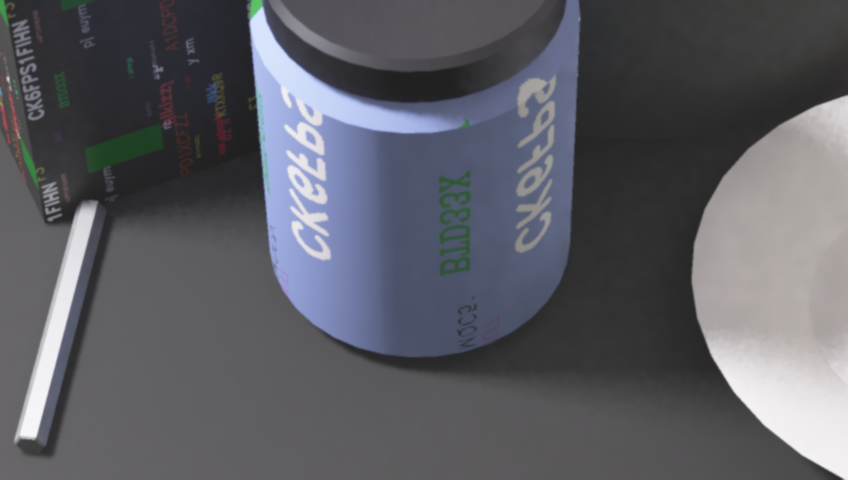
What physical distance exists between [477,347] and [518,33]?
114mm

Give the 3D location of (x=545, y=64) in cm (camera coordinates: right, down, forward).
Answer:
(2.9, -4.3, 66.7)

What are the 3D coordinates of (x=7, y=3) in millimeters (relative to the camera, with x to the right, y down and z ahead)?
(-106, -60, 697)

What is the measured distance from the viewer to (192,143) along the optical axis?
2.510 ft

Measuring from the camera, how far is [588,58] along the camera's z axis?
75.7cm

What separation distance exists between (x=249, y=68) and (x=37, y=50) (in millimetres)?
66

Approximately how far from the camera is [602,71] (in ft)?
2.493

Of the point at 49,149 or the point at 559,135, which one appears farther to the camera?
the point at 49,149

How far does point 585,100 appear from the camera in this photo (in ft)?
2.529

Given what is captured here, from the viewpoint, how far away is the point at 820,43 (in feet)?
2.523

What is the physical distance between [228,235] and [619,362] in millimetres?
115

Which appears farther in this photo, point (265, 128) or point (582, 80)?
point (582, 80)

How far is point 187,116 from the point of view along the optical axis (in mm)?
756

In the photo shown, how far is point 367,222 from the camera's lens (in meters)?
0.686

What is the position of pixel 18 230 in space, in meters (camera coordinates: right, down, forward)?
(-0.113, -0.003, 0.763)

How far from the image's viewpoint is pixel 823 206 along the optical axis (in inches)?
29.68

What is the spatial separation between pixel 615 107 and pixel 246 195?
10.6cm

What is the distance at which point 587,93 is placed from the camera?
30.25 inches

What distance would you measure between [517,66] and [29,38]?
5.30 inches

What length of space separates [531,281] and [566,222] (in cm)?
2.0
